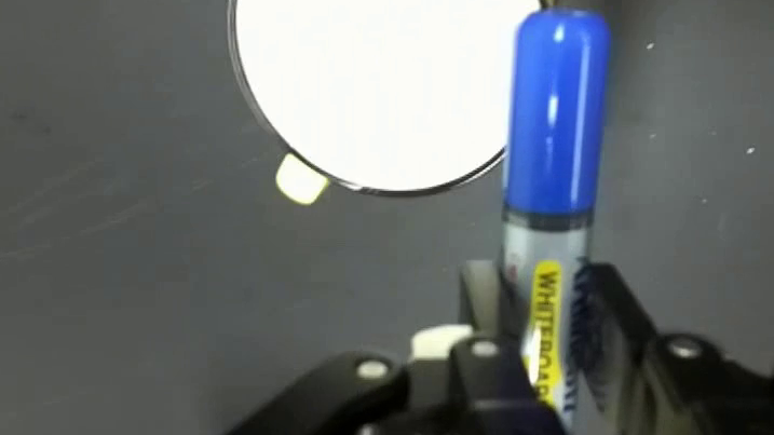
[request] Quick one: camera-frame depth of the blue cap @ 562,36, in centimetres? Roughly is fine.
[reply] 14 cm
